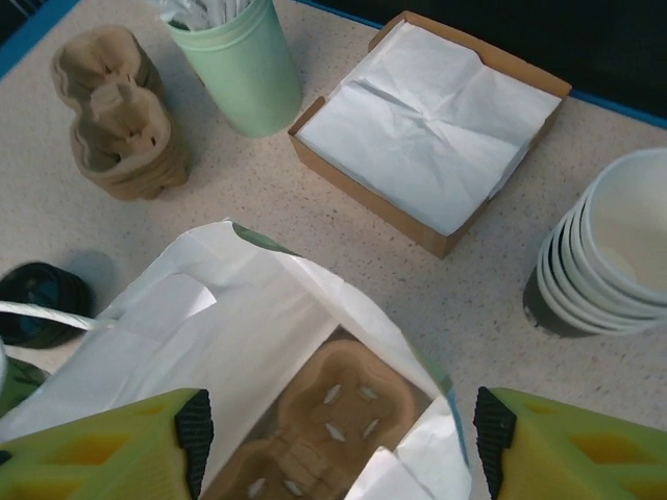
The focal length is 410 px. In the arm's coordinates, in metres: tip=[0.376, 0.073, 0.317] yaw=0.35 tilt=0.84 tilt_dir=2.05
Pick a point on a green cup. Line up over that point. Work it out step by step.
Green cup: at (235, 63)
Spot straight below the gripper: (387, 412)
Error right in the image ≈ -0.130 m
Error up in the image ≈ 0.325 m
Image right, in the arm's axes = (cos(yaw), sin(yaw)) = (cos(0.35), sin(0.35)) = (0.939, 0.343)
Image up, in the arm's axes = (-sin(yaw), cos(yaw)) = (-0.343, 0.939)
Move = error right · image right + error up · image up = -0.130 · (0.939, 0.343) + 0.325 · (-0.343, 0.939) = (-0.234, 0.261) m
Target = tip + move = (0.376, 0.073) + (-0.234, 0.261) = (0.142, 0.334) m
Distance to move = √((-0.234)² + 0.261²) = 0.351 m
Lined up before the move (within 0.02 m)? 0.351 ≥ 0.02, so no
